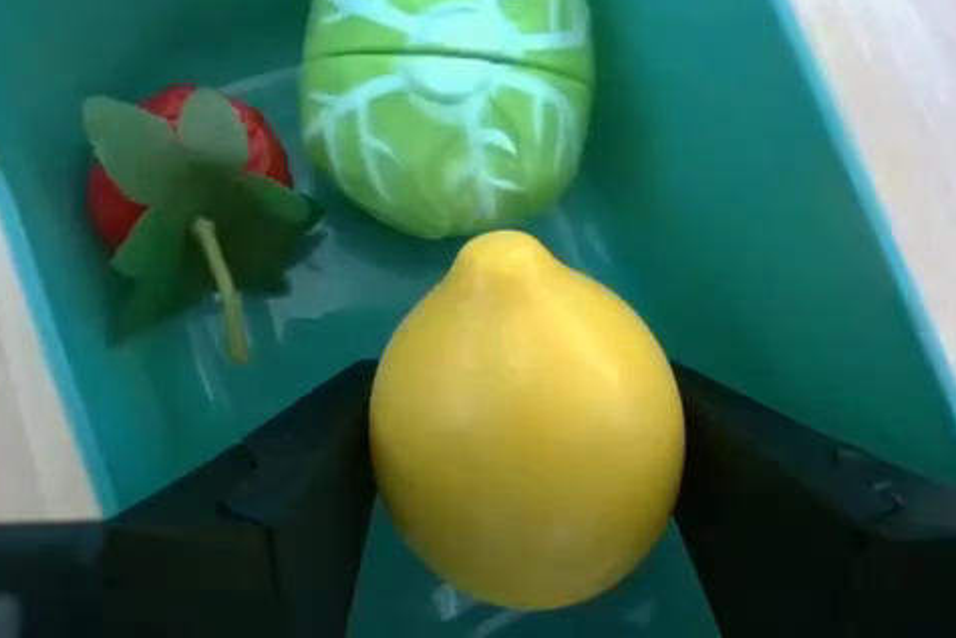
> I'm the arm. In my wrist camera, how far is the round green toy vegetable above or below where I'm pointing?
Up: 51 mm.
> Give me the depth of the round green toy vegetable.
93 mm.
> For the round green toy vegetable, what's the left/right correction for the gripper?
Left: 12 mm.
> Quick sanity check: is the yellow lemon closer than 70 mm to the end effector tips? (yes/no)
Yes.
